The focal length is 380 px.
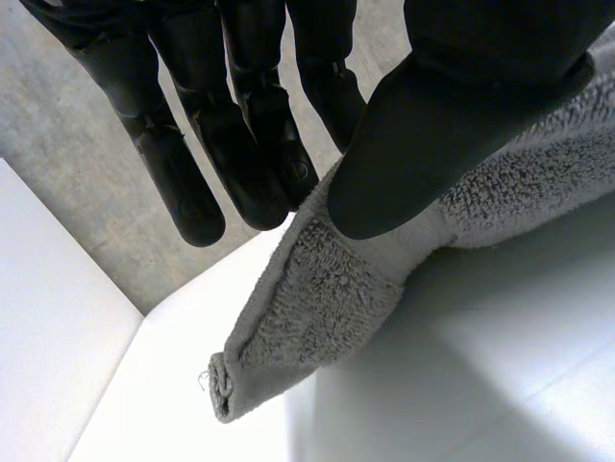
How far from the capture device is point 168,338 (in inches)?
18.40

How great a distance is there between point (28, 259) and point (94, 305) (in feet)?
0.348

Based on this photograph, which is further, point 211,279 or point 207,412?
point 211,279

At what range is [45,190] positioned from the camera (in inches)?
22.88

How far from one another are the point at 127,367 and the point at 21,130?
1.277 ft

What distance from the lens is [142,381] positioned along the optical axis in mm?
401

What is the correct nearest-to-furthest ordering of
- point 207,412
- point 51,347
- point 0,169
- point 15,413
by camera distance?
point 207,412
point 15,413
point 51,347
point 0,169

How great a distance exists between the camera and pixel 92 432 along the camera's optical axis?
0.369m

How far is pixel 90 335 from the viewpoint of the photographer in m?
0.490

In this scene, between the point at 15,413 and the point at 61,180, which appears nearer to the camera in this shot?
the point at 15,413

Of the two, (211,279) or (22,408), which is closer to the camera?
(22,408)

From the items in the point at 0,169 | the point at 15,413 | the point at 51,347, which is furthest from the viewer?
the point at 0,169

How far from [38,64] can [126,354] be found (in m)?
0.438

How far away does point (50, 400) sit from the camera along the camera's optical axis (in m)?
0.378

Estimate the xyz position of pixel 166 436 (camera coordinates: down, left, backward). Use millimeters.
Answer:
(153, 107, -284)

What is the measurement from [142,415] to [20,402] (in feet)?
0.399

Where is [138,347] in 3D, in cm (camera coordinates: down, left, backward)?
(15.4, 23.0, -51.0)

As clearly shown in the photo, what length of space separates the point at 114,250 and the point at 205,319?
0.890ft

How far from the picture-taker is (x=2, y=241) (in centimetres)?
45.4

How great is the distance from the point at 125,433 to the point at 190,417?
0.087m

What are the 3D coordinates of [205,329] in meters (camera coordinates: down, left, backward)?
(0.106, 0.115, -0.420)

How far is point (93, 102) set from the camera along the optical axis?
568 mm

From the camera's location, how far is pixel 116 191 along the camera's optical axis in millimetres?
602
